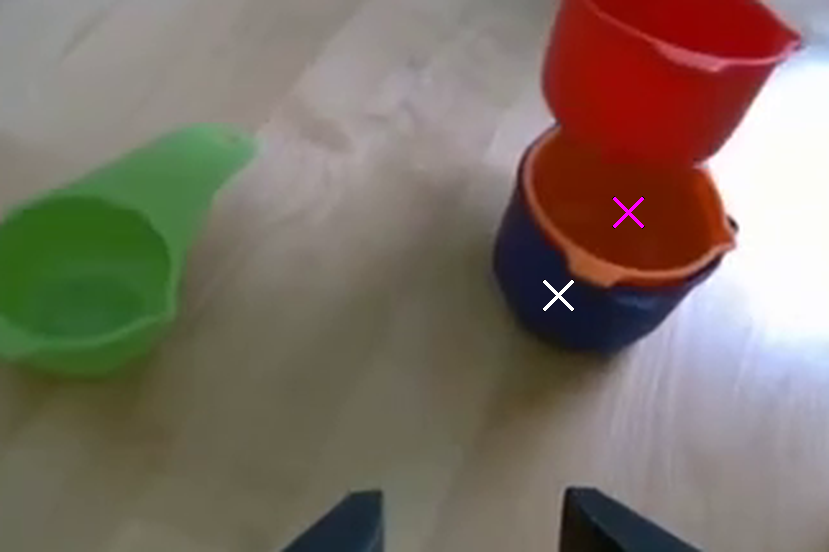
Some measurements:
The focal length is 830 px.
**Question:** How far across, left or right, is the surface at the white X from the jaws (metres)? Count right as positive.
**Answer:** +0.050

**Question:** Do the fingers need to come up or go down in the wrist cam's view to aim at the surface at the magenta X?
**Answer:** up

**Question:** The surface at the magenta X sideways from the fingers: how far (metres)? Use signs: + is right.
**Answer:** +0.076

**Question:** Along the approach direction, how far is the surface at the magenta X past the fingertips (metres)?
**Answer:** 0.222

